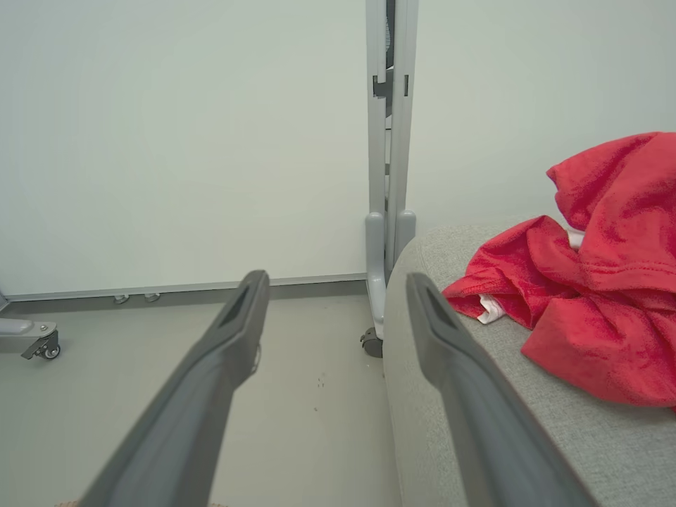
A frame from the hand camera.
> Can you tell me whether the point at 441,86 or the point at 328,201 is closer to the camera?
The point at 441,86, I think.
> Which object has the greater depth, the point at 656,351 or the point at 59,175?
The point at 59,175, by depth.
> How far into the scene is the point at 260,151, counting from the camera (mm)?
Roughly 669 millimetres from the viewpoint.
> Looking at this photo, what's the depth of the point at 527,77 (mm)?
Its depth is about 614 millimetres.
